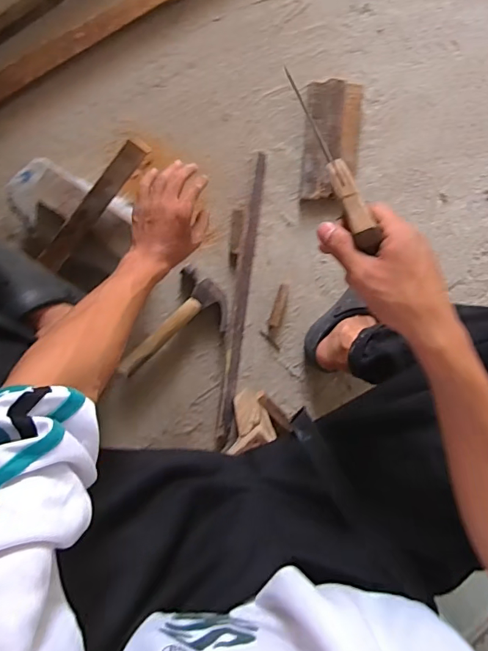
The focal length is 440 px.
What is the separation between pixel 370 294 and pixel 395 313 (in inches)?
0.92

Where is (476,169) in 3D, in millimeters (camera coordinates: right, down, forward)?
(444, -299, 780)

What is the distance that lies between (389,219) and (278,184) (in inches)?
18.30

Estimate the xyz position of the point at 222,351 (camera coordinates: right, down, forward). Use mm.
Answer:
(-36, 42, 800)

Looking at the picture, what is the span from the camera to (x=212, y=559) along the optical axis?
0.427 metres

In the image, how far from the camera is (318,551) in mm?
436

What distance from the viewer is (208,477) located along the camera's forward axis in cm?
46.0

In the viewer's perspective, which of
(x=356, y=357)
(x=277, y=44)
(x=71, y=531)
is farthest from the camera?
(x=277, y=44)

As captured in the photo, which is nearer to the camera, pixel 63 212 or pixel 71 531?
pixel 71 531

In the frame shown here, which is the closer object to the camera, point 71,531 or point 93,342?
point 71,531

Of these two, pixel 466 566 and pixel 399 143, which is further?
pixel 399 143

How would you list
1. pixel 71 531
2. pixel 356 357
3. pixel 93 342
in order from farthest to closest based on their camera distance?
pixel 356 357 > pixel 93 342 > pixel 71 531

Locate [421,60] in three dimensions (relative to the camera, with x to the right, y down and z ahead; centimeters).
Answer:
(33.0, -49.5, 75.1)

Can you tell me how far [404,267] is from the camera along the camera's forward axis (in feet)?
1.053

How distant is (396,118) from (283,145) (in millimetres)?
223

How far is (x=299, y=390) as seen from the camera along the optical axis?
0.818 m

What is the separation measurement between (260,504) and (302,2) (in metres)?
0.796

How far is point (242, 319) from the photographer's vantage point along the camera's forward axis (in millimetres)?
790

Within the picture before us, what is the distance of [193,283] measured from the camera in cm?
76.1

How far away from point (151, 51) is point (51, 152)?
0.788 ft

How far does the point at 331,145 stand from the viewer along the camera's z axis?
2.432 feet

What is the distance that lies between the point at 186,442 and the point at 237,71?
2.156 ft

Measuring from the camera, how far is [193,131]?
29.38 inches
